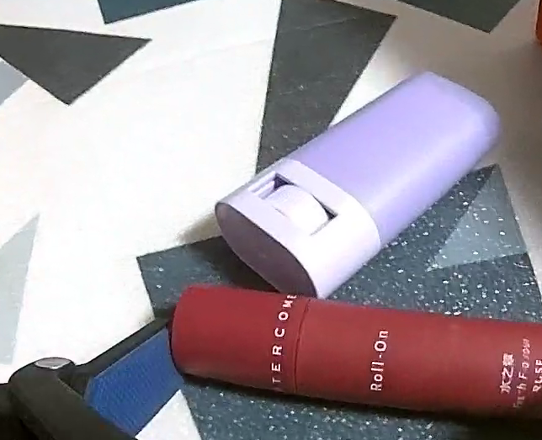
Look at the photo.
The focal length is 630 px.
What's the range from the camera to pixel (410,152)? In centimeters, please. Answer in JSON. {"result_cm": 17.0}
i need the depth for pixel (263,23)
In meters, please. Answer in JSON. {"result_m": 0.267}
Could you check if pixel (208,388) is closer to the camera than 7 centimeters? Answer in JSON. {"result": false}
